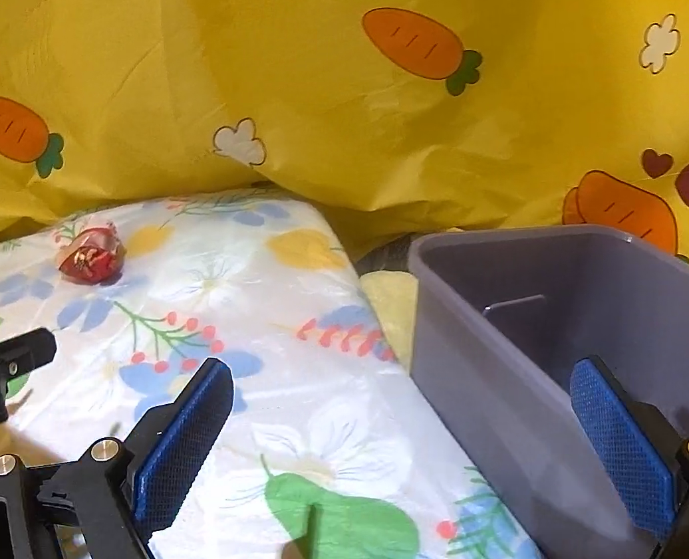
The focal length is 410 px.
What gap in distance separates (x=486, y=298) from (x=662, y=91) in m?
0.289

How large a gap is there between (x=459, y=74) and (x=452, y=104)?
43mm

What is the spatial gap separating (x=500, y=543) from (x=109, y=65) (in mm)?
515

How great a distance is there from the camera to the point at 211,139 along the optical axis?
1.327ft

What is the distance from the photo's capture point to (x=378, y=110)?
19.26 inches

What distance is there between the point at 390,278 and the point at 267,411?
259 mm

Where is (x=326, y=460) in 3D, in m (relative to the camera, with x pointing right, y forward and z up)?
(-0.012, 0.209, -0.099)

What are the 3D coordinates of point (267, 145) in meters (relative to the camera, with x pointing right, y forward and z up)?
(-0.089, 0.437, 0.148)

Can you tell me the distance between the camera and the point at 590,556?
0.120 meters

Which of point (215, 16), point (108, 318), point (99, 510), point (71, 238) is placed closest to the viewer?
point (99, 510)

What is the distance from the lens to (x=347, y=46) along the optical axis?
444 millimetres

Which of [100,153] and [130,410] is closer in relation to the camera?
[130,410]

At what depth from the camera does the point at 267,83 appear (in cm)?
41.8

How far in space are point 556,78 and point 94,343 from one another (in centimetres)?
57.9

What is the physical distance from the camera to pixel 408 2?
1.358 feet

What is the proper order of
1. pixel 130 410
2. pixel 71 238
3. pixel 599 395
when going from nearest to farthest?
pixel 599 395 → pixel 130 410 → pixel 71 238

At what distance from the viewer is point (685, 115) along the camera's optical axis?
27.1 cm

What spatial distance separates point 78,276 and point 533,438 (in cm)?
41.1

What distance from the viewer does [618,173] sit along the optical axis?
1.186 feet

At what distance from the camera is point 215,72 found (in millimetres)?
370

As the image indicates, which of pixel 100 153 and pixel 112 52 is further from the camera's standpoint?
pixel 100 153

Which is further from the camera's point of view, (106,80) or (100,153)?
(100,153)

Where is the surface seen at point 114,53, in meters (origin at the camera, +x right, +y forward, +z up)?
(-0.252, 0.335, 0.228)
